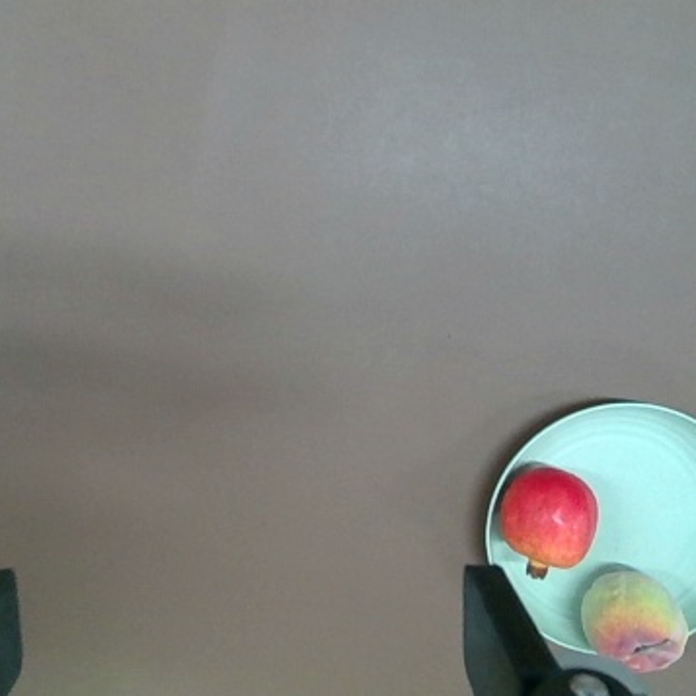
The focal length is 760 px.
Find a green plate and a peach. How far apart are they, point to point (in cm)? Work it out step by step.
Green plate: pixel (679, 511), depth ≈ 64.8 cm
Peach: pixel (634, 624), depth ≈ 59.7 cm
Gap across the image ≈ 9.8 cm
Depth gap = 64.8 − 59.7 = 5.1 cm
Straight-line distance = √(gap across the image² + depth gap²) = √(9.8² + 5.1²) = 11.0 cm
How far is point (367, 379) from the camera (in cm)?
64.2
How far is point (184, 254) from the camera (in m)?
0.632
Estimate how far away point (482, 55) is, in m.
0.596
